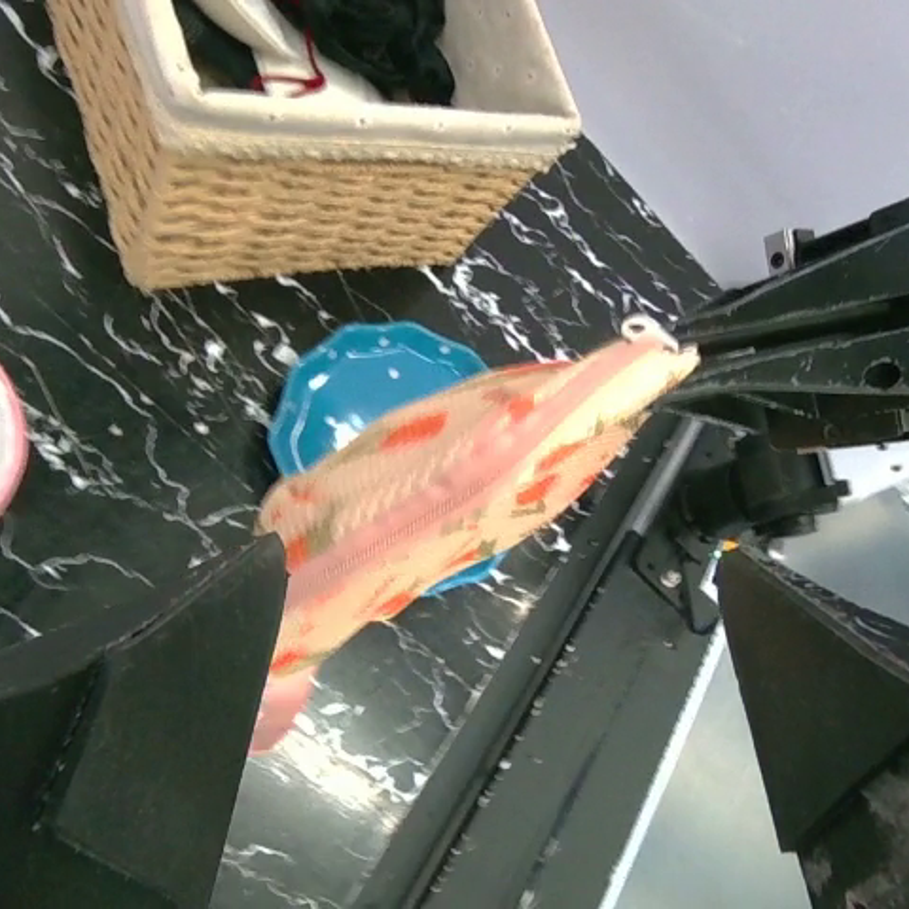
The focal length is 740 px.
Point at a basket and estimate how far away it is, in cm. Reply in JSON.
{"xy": [228, 184], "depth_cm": 39.9}
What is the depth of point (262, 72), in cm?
50.9
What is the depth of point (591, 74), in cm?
74.7
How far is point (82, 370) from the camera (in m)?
0.437
